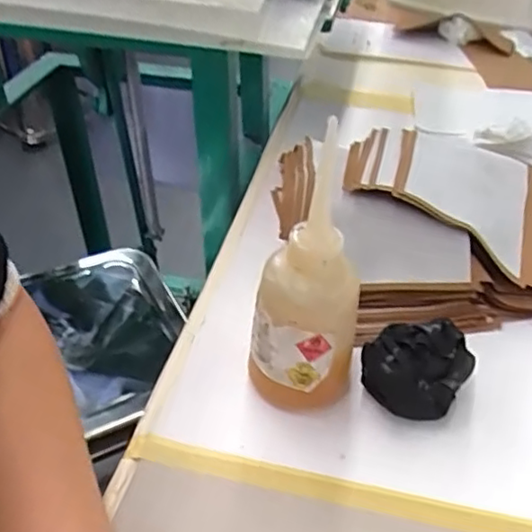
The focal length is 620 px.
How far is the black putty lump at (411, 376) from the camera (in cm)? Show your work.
Edge pixels: (361, 368), (474, 368)
True span ≈ 7.0 cm
Span in the image = 474 - 361 = 113 px
Distance = focal length · true span / span in the image = 620 · 7.0 / 113 = 38.4 cm
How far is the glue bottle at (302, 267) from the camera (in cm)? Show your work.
Edge pixels: (332, 116), (295, 409)
True span ≈ 16.4 cm
Span in the image = √((332 - 295)² + (409 - 116)²) = 295 px
Distance = focal length · true span / span in the image = 620 · 16.4 / 295 = 34.5 cm
